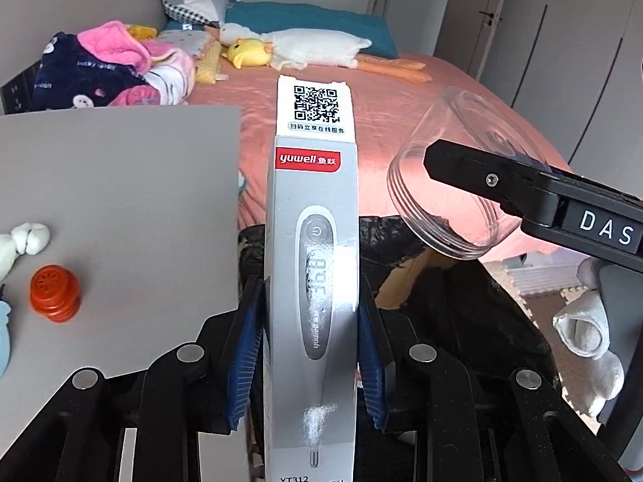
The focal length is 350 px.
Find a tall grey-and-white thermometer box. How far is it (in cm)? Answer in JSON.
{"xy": [314, 302], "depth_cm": 10.3}
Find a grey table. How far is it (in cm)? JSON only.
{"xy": [79, 200], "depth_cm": 32.1}
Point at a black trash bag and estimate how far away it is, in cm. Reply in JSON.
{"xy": [420, 278], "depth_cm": 58.6}
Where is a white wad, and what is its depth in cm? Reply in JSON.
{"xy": [14, 245], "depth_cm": 23.5}
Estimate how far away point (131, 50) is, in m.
0.612
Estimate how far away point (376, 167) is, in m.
1.038
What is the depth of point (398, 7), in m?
3.732
